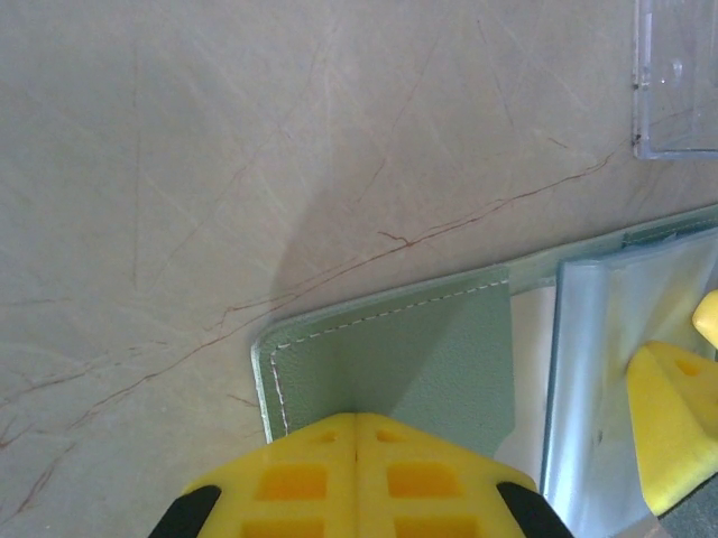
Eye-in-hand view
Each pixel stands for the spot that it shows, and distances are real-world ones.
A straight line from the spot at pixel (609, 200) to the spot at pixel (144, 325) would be 4.5 in long.
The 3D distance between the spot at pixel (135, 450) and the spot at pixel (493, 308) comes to 3.1 in.
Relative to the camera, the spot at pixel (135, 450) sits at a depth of 3.0 in.
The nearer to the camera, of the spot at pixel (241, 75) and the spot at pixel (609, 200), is the spot at pixel (241, 75).
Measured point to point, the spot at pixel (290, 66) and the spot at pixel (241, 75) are 0.3 in apart.
